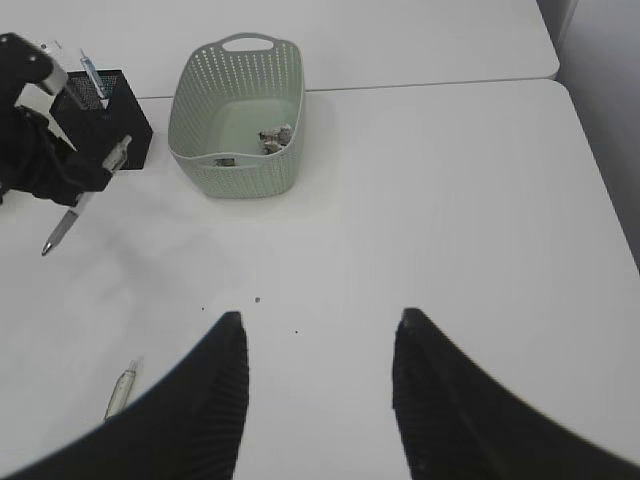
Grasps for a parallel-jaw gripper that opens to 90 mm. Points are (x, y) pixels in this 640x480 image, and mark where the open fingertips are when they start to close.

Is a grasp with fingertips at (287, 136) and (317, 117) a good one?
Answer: No

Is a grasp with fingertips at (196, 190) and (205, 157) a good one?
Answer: Yes

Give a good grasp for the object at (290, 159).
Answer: [[291, 115], [317, 114]]

